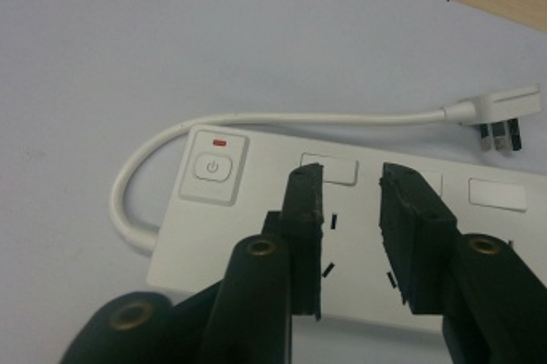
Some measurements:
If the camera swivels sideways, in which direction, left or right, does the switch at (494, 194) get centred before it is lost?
Right
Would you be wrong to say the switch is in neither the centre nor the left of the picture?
No
